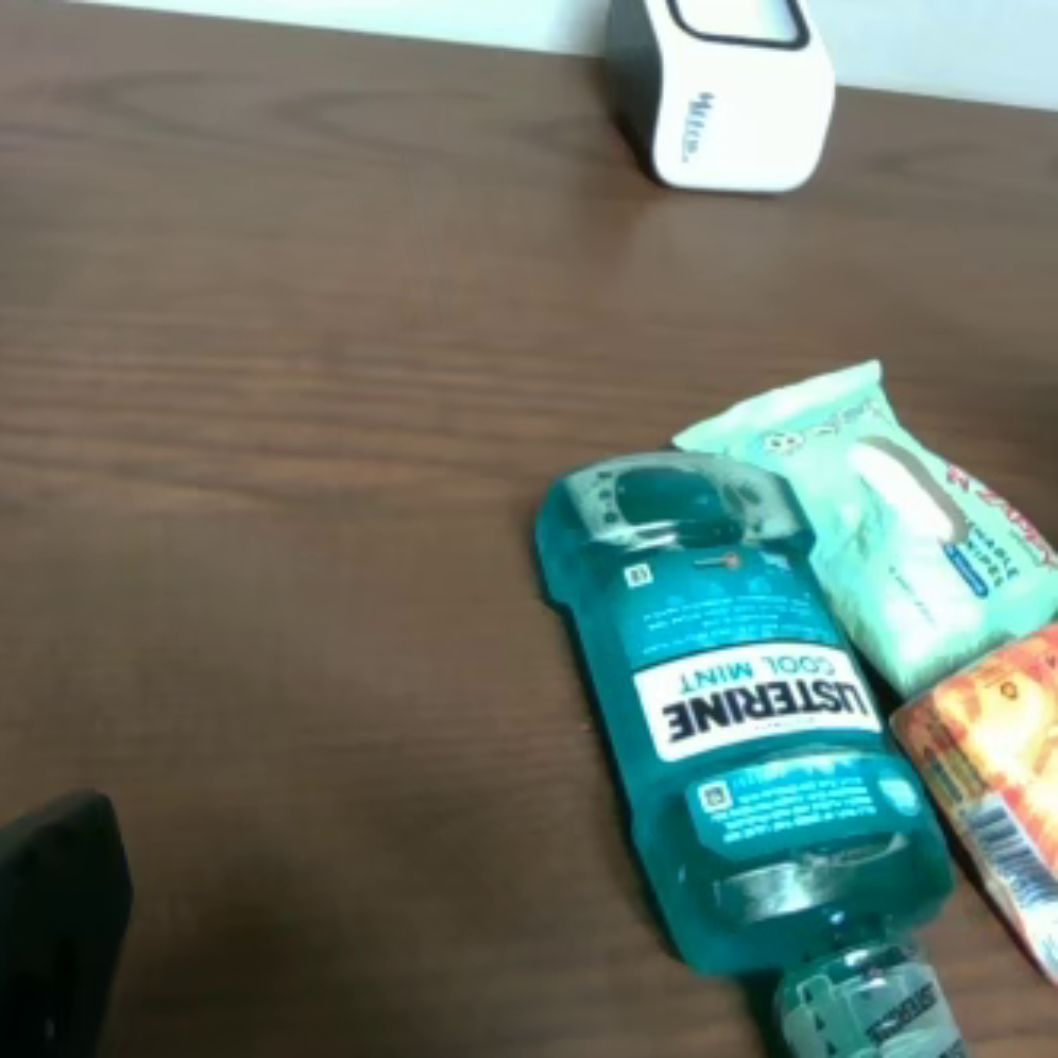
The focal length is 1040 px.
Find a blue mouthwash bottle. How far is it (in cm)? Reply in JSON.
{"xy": [785, 826], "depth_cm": 21.2}
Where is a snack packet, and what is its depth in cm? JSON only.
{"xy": [1034, 747], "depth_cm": 23.8}
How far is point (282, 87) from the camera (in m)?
0.480
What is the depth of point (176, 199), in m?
0.397
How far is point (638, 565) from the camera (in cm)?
26.1
